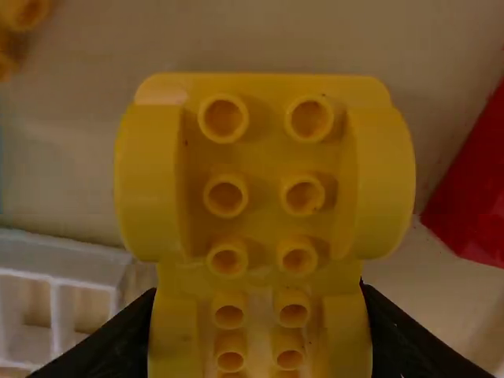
**Sweeping your eyes left to right across the picture, which one do you see second, the red block located at <465, 210> or the yellow two-stud block located at <261, 183>?**
The red block

**If the arm must stay on the far side of the yellow two-stud block located at <261, 183> from the red block located at <465, 210>, which side of the yellow two-stud block located at <261, 183> should it be on, right or left?**
Left

